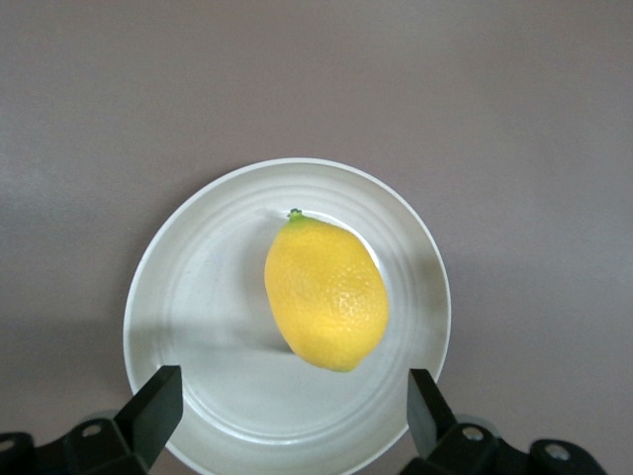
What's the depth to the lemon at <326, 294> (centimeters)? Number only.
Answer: 18.3
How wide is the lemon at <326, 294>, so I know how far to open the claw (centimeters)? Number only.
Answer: 6.9
